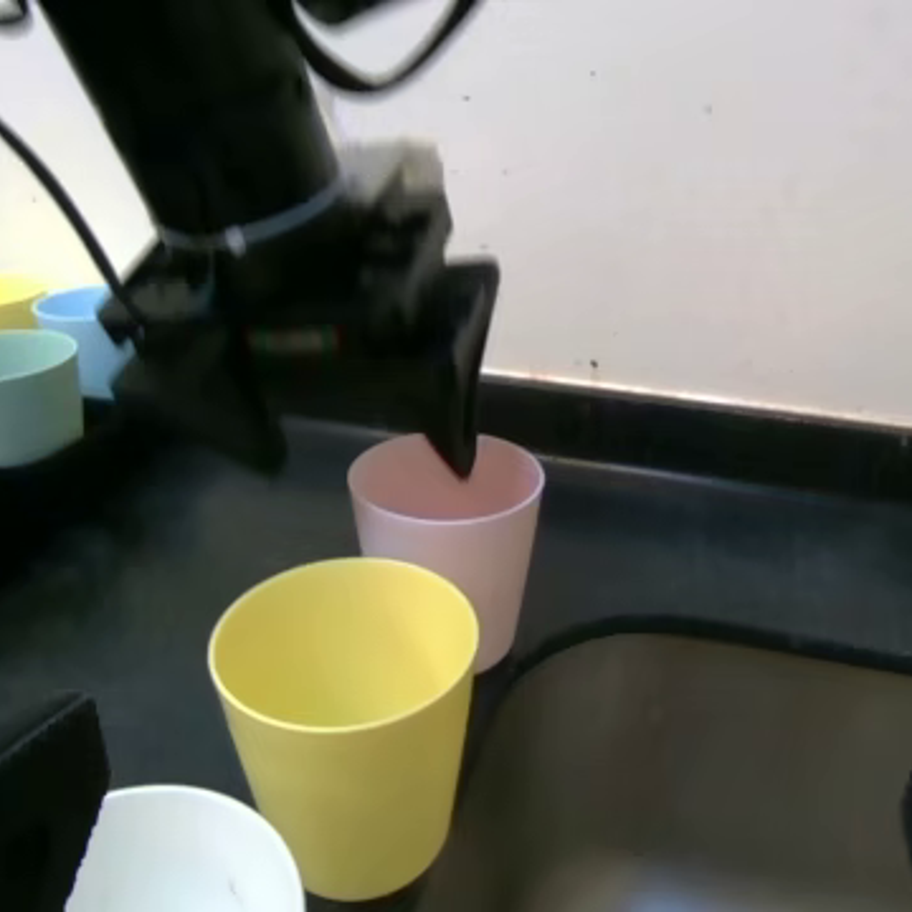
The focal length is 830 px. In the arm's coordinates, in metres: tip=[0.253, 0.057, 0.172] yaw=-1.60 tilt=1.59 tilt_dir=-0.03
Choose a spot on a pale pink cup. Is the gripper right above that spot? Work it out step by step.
Pale pink cup: pixel (444, 523)
Spot straight below the gripper: below the image
Error right in the image ≈ -0.025 m
Error up in the image ≈ 0.179 m
Image right, in the arm's axes = (cos(yaw), sin(yaw)) = (cos(-1.60), sin(-1.60)) = (-0.029, -1.000)
Image up, in the arm's axes = (-sin(yaw), cos(yaw)) = (1.000, -0.029)
Move = error right × image right + error up × image up = -0.025 × (-0.029, -1.000) + 0.179 × (1.000, -0.029) = (0.180, 0.020) m
Target = tip + move = (0.253, 0.057) + (0.180, 0.020) = (0.433, 0.077) m
Length of the move = √(0.180² + 0.020²) = 0.181 m
Lined up (within 0.02 m)? 0.181 ≥ 0.02, so no
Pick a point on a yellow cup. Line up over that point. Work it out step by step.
Yellow cup: pixel (343, 644)
Spot straight below the gripper: below the image
Error right in the image ≈ -0.056 m
Error up in the image ≈ 0.142 m
Image right, in the arm's axes = (cos(yaw), sin(yaw)) = (cos(-1.60), sin(-1.60)) = (-0.029, -1.000)
Image up, in the arm's axes = (-sin(yaw), cos(yaw)) = (1.000, -0.029)
Move = error right × image right + error up × image up = -0.056 × (-0.029, -1.000) + 0.142 × (1.000, -0.029) = (0.144, 0.052) m
Target = tip + move = (0.253, 0.057) + (0.144, 0.052) = (0.397, 0.109) m
Length of the move = √(0.144² + 0.052²) = 0.153 m
Lined up to begin with (within 0.02 m)? 0.153 ≥ 0.02, so no
